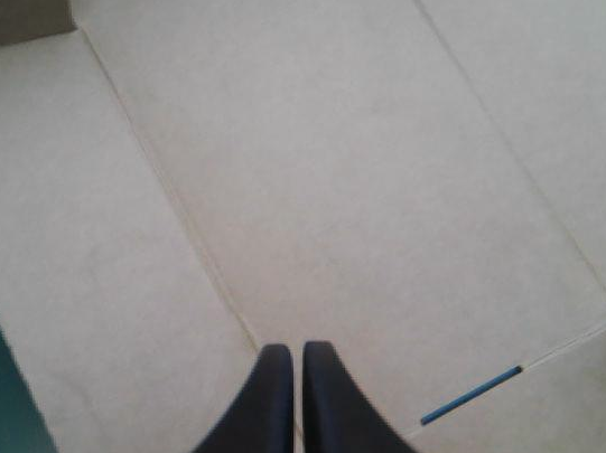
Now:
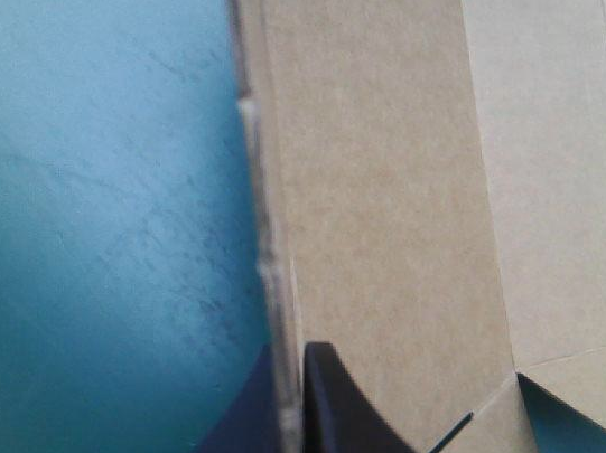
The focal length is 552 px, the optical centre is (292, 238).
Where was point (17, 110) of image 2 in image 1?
out of view
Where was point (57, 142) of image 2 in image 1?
out of view
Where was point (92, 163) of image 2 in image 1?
out of view
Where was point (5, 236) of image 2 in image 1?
out of view
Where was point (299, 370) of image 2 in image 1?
on the gripper
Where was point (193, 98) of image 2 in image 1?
out of view
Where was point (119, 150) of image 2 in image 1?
out of view
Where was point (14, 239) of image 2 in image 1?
out of view
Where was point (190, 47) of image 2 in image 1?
out of view
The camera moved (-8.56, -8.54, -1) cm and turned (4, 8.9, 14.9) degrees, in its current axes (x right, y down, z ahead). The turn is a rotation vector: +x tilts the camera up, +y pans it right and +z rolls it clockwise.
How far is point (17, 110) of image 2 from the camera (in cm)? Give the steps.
Match in image 1: out of view, so can't triangulate
Estimated depth ≈ 33.1 cm
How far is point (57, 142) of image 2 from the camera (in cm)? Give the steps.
Match in image 1: out of view, so can't triangulate
Estimated depth ≈ 32.9 cm
